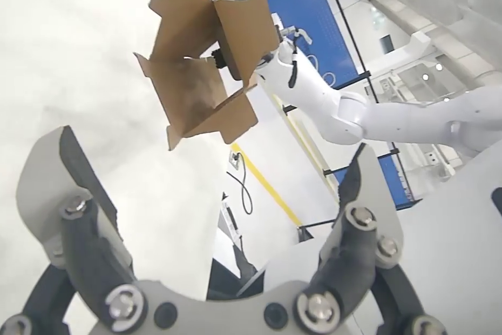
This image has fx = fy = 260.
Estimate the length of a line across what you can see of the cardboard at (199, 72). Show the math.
Physical span ≈ 12.1 cm
Endpoints: (182, 138), (219, 0)
Span in the image = sqrt((219 - 182)^2 + (138 - 0)^2) = 143 px
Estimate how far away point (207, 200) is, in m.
0.548
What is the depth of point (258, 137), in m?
2.553
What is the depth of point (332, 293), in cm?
6.2
